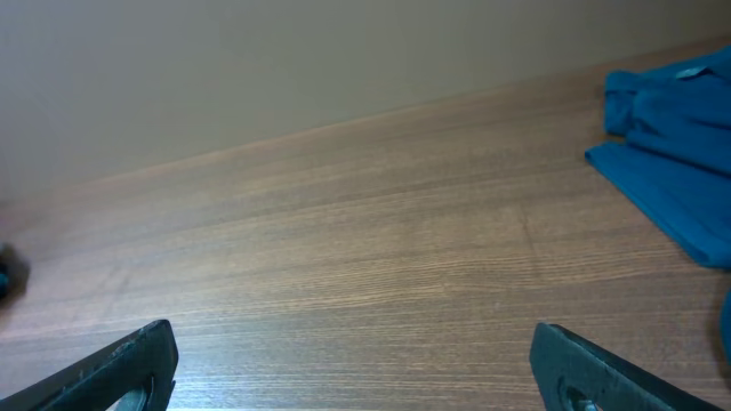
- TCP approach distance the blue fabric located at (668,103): 290mm
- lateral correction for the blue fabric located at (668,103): right
